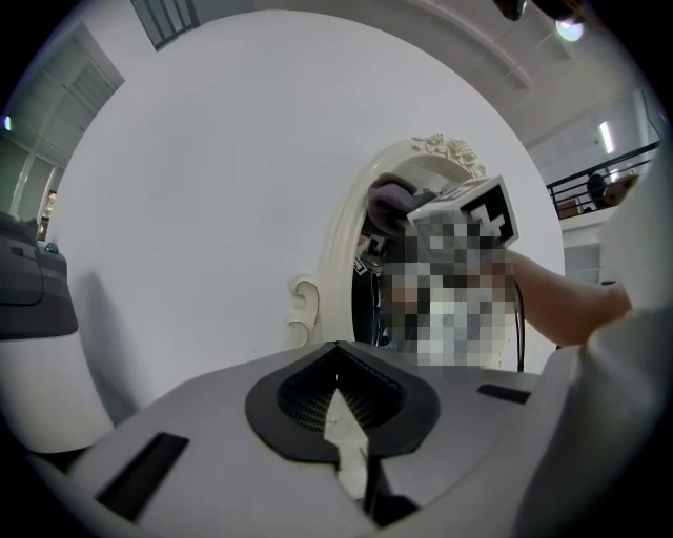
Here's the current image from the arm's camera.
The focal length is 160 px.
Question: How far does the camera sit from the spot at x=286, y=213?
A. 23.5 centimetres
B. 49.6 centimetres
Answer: A.

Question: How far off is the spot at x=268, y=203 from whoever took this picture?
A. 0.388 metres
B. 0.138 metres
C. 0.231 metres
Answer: C.

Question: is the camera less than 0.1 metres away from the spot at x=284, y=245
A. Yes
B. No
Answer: B.

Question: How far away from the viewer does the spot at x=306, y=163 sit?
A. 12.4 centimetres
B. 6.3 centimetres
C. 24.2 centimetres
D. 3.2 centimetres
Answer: C.

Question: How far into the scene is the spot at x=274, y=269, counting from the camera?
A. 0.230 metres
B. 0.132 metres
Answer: A.

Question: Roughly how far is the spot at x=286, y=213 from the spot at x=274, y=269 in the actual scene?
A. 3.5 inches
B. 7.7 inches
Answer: A.

